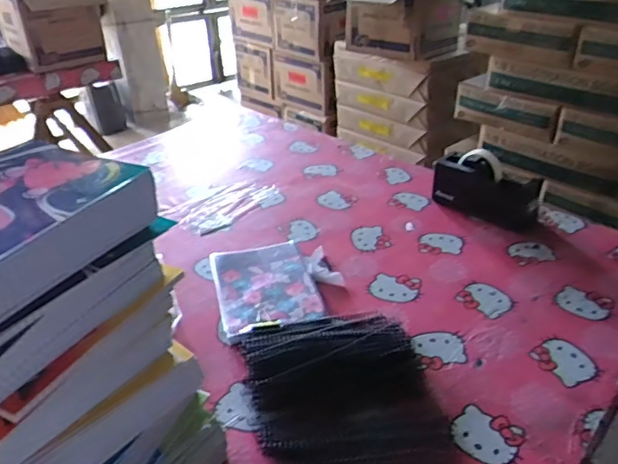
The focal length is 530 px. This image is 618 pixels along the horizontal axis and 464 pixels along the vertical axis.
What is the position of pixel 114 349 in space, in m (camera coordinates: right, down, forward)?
(-0.179, 0.108, 0.498)

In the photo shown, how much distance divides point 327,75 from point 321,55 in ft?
0.337

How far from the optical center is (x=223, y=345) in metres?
0.777

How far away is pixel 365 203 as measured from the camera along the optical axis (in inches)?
44.18

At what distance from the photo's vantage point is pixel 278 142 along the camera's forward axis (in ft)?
4.643

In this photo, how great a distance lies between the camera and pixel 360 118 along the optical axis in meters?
2.674

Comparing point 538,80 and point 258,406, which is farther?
point 538,80

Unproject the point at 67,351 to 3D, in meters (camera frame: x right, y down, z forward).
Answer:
(-0.203, 0.100, 0.455)

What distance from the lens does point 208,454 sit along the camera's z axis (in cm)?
59.5

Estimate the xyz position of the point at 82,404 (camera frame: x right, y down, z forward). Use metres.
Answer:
(-0.201, 0.153, 0.480)

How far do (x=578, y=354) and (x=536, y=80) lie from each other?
1458 mm

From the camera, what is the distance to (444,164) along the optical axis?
3.531 ft

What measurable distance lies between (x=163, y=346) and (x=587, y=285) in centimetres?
68.1

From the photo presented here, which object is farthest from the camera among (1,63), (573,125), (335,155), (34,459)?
(1,63)

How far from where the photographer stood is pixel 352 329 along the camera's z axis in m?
0.756

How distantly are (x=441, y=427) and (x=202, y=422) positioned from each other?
285mm

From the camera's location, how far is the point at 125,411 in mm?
512

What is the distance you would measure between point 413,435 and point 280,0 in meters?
2.446

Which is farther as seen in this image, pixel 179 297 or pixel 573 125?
pixel 573 125

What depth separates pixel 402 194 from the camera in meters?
1.133

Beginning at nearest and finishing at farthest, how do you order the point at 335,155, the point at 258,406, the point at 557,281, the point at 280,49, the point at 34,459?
the point at 34,459 → the point at 258,406 → the point at 557,281 → the point at 335,155 → the point at 280,49

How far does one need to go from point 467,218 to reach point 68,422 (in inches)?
31.95

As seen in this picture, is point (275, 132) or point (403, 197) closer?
point (403, 197)
